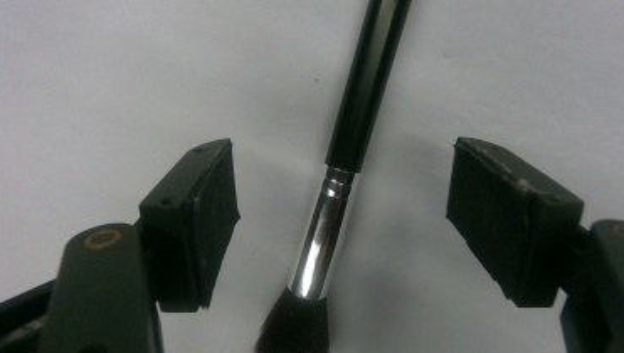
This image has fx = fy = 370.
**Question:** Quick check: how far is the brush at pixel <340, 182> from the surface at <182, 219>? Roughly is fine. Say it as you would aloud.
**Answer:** Fifty-five millimetres

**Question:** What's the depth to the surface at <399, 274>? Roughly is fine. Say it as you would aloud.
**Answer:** One hundred twenty-two millimetres

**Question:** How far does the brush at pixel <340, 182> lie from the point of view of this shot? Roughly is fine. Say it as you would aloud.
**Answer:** One hundred thirteen millimetres

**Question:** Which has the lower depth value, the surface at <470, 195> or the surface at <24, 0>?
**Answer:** The surface at <470, 195>

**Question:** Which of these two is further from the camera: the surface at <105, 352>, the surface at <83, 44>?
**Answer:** The surface at <83, 44>

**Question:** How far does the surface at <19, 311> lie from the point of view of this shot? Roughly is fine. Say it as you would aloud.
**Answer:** Sixty-one millimetres

